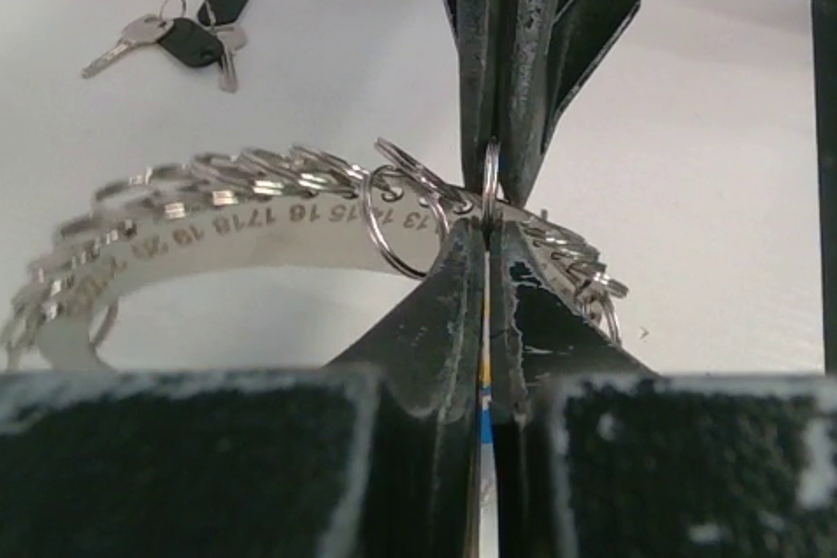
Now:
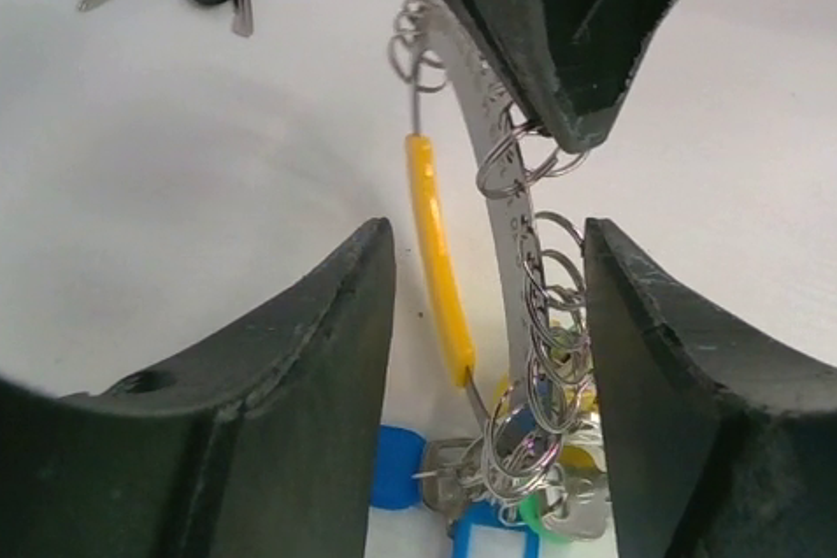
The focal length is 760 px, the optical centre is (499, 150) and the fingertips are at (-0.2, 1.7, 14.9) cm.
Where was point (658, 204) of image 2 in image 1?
[596, 208]
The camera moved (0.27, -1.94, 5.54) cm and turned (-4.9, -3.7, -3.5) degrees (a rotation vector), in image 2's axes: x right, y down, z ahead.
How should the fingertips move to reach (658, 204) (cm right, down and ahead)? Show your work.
Match in image 1: (596, 208)
Lens distortion: small
Corrected for the turn = (596, 208) rotated by (4.9, 3.7, 3.5) degrees = (644, 151)
Parallax in y = 151 - 204 = -53 px
Pixels from centre = 151 - 150 = 1 px
Depth = (focal length × move down - pixels from centre × move ahead) / parallax = (760 × (-1.94) - 1 × 5.54) / (-53) = (-1474.4 - 5.54) / (-53) = -1479.94 / (-53) = 27.9 cm
Right of the camera = (x - centre x) × depth / focal length = (658 - 499) × 27.9 / 760 = 5.8 cm
Down from the camera = (y - centre y) × depth / focal length = (204 - 150) × 27.9 / 760 = 2.0 cm
From the fingertips = (right, down, depth) - fingertips = (5.8, 2.0, 27.9) - (-0.2, 1.7, 14.9) = (6.0, 0.3, 13.0) cm
Between the fingers? no
